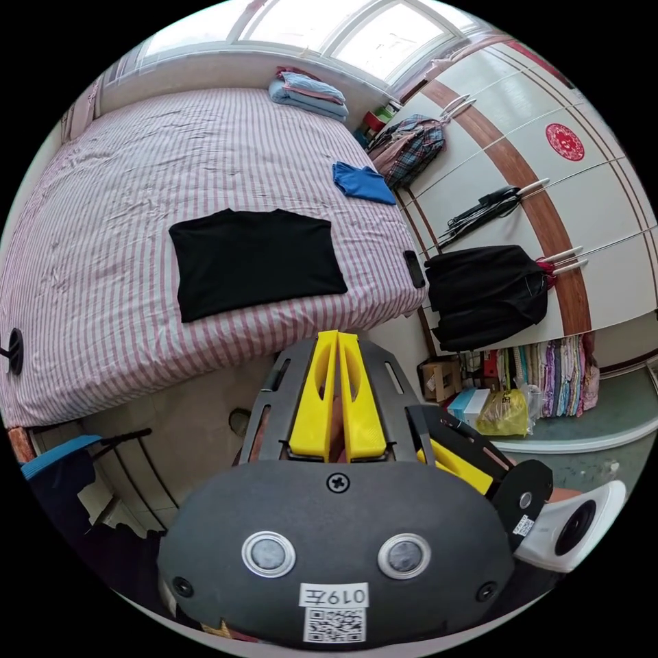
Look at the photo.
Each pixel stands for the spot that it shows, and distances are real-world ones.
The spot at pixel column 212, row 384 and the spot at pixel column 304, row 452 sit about one hundred six centimetres from each other.
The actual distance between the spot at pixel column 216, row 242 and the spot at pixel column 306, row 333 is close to forty centimetres.
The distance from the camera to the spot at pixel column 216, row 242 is forty-eight centimetres.
